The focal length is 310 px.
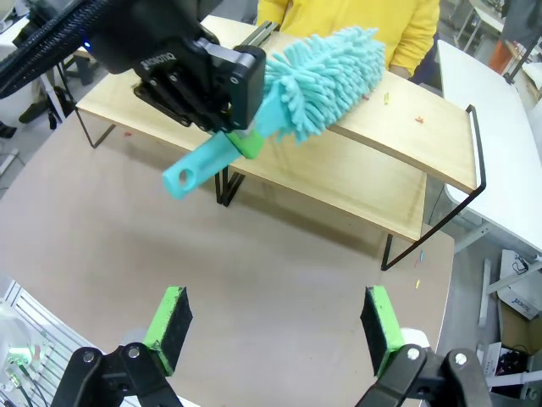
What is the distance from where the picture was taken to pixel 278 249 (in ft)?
2.19

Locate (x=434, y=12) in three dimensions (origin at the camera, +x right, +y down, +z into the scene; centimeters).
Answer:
(48.3, -58.3, 67.3)

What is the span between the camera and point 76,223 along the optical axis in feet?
2.06

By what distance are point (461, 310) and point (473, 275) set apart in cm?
27.4

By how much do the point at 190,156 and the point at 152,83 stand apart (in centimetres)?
6.1

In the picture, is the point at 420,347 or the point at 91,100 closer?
the point at 420,347

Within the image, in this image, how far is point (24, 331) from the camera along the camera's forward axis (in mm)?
582

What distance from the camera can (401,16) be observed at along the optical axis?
2.255ft

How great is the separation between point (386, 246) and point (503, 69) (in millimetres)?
2795

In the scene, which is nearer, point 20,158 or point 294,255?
point 294,255

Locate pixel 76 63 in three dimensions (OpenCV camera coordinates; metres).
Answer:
(-1.579, -1.189, 1.914)

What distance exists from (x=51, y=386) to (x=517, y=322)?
7.905 feet

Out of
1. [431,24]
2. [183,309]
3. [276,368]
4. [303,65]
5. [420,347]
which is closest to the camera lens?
[420,347]

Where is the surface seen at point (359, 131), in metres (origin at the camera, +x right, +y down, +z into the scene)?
(0.119, -0.105, 0.390)

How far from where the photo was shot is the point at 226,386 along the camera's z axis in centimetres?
51.6

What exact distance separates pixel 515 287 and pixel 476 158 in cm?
182.6

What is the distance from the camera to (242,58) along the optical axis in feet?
0.54

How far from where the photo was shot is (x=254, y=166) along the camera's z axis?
565 millimetres

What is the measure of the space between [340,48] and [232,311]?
19.86 inches

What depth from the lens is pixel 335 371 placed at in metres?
0.55

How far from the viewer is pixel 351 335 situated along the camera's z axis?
59.2 centimetres

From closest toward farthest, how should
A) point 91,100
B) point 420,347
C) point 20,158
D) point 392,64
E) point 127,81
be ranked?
1. point 420,347
2. point 91,100
3. point 127,81
4. point 392,64
5. point 20,158
